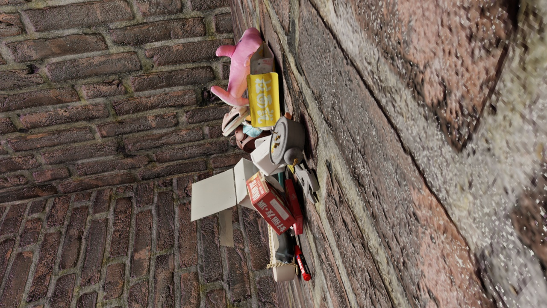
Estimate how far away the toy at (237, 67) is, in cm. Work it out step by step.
Edge pixels: (250, 27), (232, 106)
Physical size ≈ 25.5 cm
Size in pixels = sqrt((250 - 232)^2 + (106 - 27)^2) = 81 px
Focal length ≈ 390 px
Distance = focal length * physical size / size in pixels = 390 * 25.5 / 81 = 122.8 cm
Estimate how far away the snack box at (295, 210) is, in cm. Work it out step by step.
Edge pixels: (288, 178), (300, 234)
Physical size ≈ 15.9 cm
Size in pixels = sqrt((300 - 288)^2 + (234 - 178)^2) = 57 px
Distance = focal length * physical size / size in pixels = 390 * 15.9 / 57 = 108.8 cm
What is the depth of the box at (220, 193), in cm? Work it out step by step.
Edge pixels: (190, 209), (256, 209)
Physical size ≈ 21.1 cm
Size in pixels = 256 - 190 = 66 px
Distance = focal length * physical size / size in pixels = 390 * 21.1 / 66 = 124.7 cm
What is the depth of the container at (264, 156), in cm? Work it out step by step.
Edge pixels: (257, 139), (274, 173)
Physical size ≈ 12.2 cm
Size in pixels = sqrt((274 - 257)^2 + (173 - 139)^2) = 38 px
Distance = focal length * physical size / size in pixels = 390 * 12.2 / 38 = 125.2 cm
